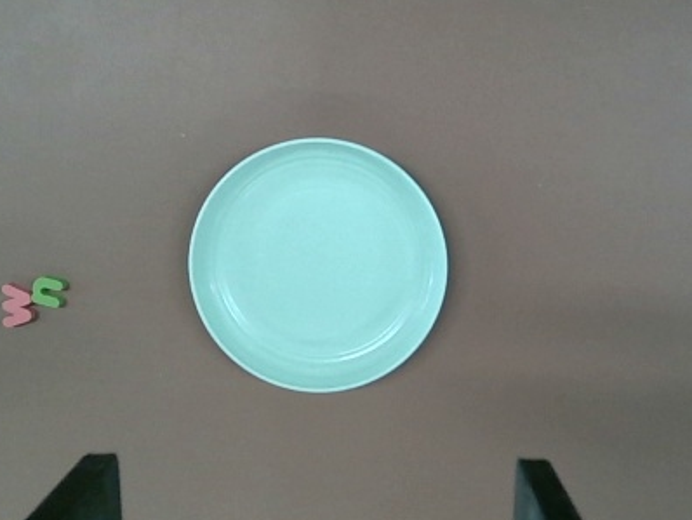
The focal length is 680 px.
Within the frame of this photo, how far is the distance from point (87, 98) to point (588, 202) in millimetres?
403

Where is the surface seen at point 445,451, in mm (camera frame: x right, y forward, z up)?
(83, 565, -159)

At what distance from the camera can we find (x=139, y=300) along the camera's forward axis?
0.56m

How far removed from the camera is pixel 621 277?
1.733ft

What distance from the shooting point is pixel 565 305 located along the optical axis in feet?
1.75

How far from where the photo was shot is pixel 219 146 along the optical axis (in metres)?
0.53

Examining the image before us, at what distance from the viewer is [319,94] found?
519 millimetres

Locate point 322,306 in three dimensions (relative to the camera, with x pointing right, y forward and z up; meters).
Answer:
(-0.019, 0.545, -0.037)

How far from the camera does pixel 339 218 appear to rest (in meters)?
0.53

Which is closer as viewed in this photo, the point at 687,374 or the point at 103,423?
the point at 687,374

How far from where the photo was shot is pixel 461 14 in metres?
0.50

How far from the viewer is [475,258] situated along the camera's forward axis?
53.3 centimetres

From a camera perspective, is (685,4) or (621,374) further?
(621,374)

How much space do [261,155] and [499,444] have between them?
0.999ft

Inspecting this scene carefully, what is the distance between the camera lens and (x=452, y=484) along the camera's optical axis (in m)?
0.57

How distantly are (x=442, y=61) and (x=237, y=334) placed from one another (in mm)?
269

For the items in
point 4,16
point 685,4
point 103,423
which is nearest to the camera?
point 685,4

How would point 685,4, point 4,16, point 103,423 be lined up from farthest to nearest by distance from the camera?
point 103,423
point 4,16
point 685,4

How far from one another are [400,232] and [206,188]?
0.521 feet

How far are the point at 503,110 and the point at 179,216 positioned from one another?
26.9 cm

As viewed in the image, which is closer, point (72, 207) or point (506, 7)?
point (506, 7)

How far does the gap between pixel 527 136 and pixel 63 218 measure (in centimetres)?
37.7

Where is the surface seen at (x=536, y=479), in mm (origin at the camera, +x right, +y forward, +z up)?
(38, 136, -44)
